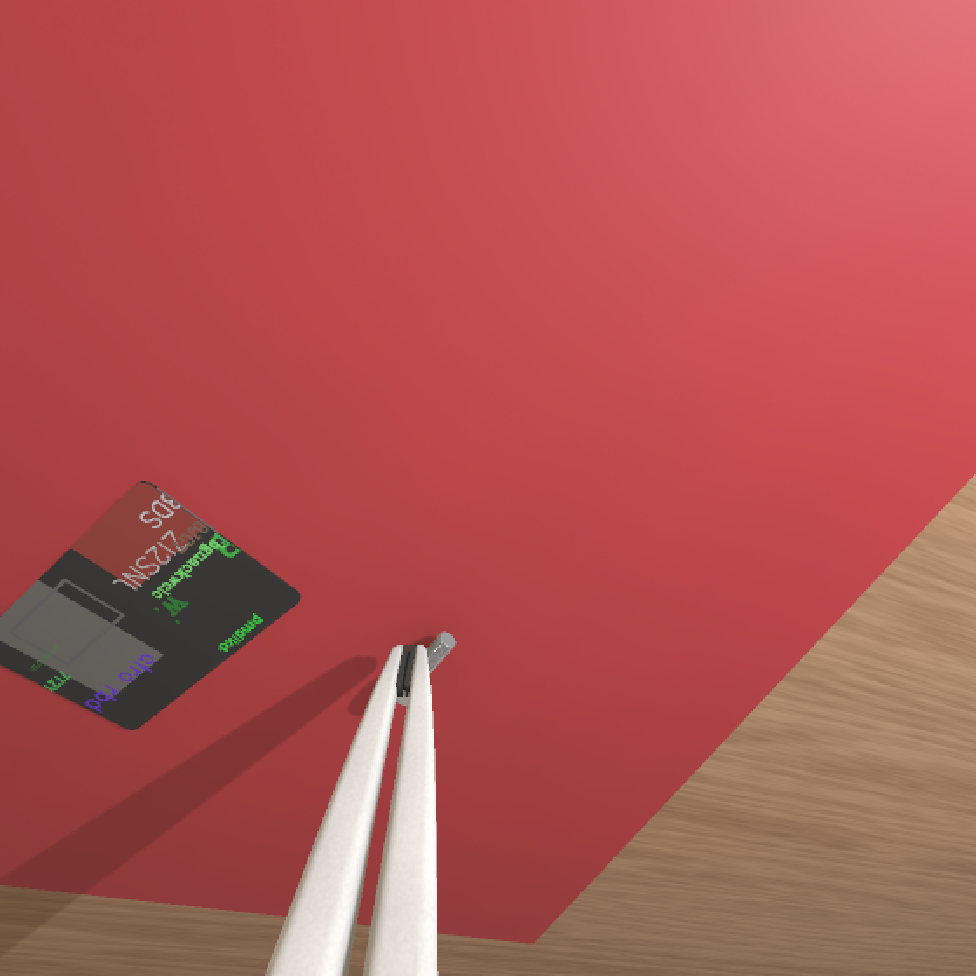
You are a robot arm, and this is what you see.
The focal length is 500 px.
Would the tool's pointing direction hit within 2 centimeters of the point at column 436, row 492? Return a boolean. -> False
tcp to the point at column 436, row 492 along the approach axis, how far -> 1.0 centimeters
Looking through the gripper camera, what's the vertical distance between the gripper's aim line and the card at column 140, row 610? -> Up 1.3 centimeters
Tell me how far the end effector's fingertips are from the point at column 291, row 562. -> 4.4 centimeters
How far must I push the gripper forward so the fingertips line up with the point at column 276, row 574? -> 0.7 centimeters
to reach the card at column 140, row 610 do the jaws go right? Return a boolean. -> False
